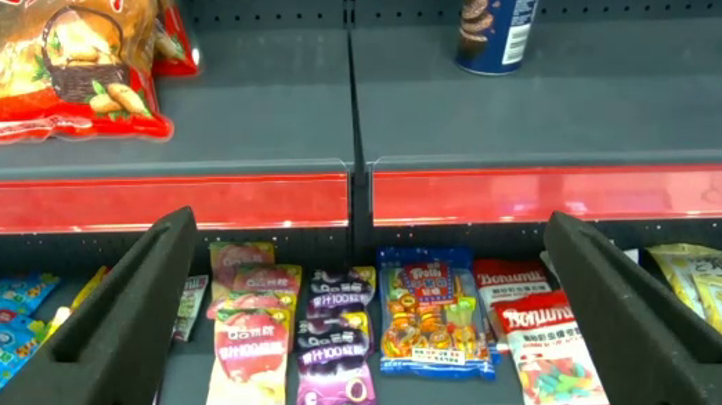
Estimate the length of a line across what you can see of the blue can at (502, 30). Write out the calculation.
Real size: about 5.9 cm
Edges: (461, 24), (527, 34)
Size in pixels = sqrt((527 - 461)^2 + (34 - 24)^2) = 67 px
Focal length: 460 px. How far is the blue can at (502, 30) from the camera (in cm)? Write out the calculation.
Distance from the camera = focal length * real size / size in pixels = 460 * 5.9 / 67 = 40.5 cm
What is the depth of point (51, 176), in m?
0.330
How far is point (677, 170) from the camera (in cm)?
31.2
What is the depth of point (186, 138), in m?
0.355
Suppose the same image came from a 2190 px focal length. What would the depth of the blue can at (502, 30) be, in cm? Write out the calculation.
Distance from the camera = focal length * real size / size in pixels = 2190 * 5.9 / 67 = 192.9 cm
